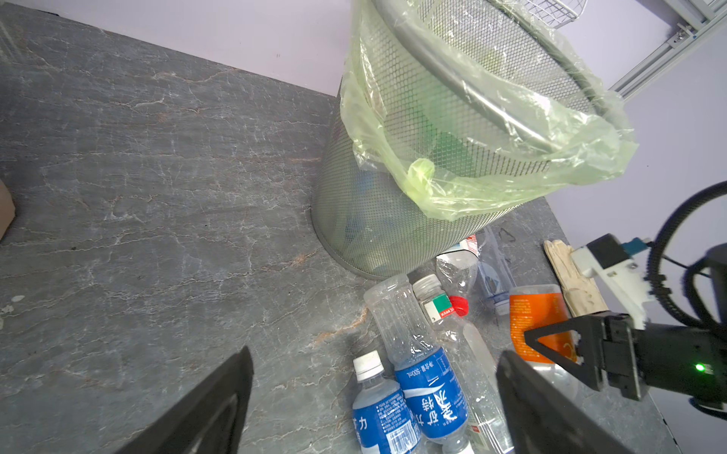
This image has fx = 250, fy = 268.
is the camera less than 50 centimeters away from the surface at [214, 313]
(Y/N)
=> Y
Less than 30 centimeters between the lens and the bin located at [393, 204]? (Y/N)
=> Y
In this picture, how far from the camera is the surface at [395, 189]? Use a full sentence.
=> The depth of the surface at [395, 189] is 22.5 centimeters.
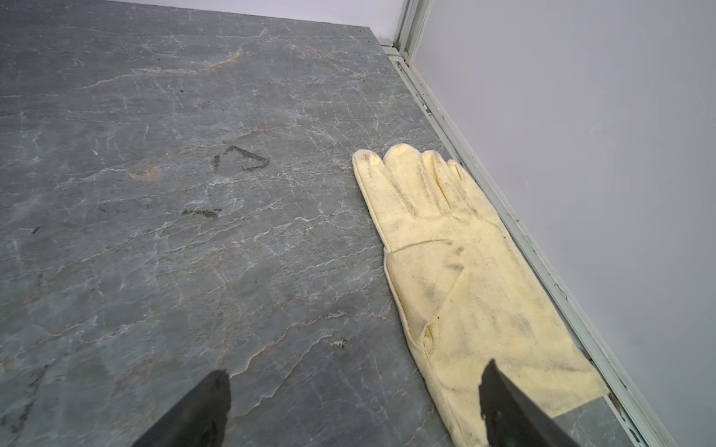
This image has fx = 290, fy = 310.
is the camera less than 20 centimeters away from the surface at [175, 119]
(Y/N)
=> N
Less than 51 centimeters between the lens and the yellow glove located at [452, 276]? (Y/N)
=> Y
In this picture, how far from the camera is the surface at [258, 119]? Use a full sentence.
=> The depth of the surface at [258, 119] is 31.4 centimeters.
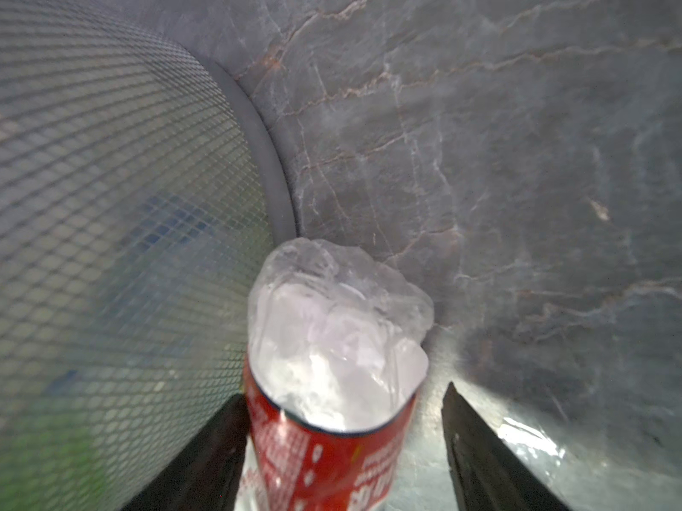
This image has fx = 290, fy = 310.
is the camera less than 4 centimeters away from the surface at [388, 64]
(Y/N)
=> N
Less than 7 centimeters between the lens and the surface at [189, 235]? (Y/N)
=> N
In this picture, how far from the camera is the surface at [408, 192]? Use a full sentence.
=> The depth of the surface at [408, 192] is 10.5 centimeters.
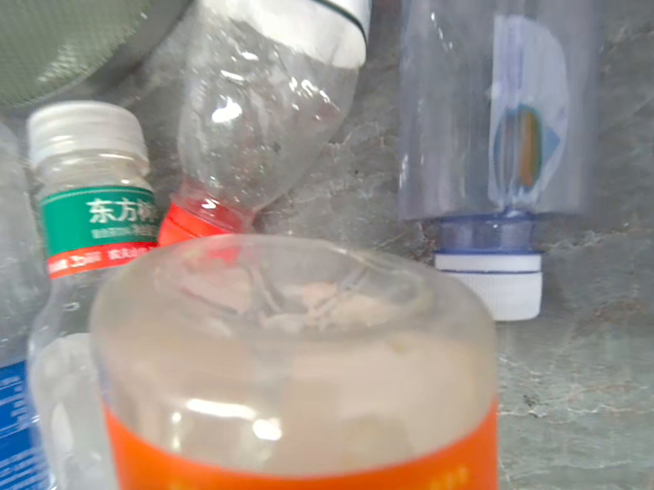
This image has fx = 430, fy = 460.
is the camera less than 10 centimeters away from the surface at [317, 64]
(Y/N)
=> N
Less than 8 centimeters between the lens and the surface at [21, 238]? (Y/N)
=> N
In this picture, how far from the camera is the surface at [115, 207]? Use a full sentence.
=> The depth of the surface at [115, 207] is 15.3 centimeters.
